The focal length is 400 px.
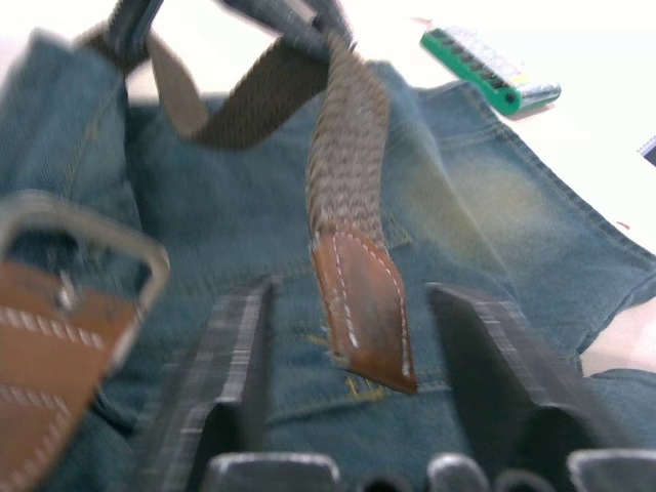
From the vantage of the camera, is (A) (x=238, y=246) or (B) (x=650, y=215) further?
(B) (x=650, y=215)

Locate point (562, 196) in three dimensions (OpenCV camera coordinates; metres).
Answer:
(0.196, -0.039, 0.333)

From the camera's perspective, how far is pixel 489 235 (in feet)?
0.900

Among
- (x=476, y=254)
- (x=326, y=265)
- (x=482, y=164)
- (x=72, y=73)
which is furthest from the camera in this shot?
(x=482, y=164)

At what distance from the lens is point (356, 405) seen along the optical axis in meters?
0.167

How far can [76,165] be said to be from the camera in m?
0.162

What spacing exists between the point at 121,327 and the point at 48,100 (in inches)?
4.76

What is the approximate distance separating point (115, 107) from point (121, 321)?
12.9 centimetres

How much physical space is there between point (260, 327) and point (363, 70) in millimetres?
105

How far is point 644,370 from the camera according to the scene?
0.240 meters

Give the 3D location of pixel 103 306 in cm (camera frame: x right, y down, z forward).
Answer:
(-5.9, 1.7, 10.4)

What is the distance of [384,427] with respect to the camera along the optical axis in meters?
0.165

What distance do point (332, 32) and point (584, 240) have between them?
26.6 cm

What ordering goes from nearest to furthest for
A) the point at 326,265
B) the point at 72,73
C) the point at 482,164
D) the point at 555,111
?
the point at 326,265
the point at 72,73
the point at 482,164
the point at 555,111

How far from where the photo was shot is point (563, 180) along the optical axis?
0.347 m

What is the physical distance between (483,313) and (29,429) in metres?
0.110

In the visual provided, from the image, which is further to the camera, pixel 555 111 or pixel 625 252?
pixel 555 111

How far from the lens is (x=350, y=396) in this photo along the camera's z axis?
169mm

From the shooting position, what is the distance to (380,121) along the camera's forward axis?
0.440ft

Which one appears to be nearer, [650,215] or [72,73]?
[72,73]

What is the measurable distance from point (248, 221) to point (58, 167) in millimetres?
89

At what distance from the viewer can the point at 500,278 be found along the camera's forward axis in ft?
0.815

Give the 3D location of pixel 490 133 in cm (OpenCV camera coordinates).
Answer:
(14.8, -10.0, 36.3)
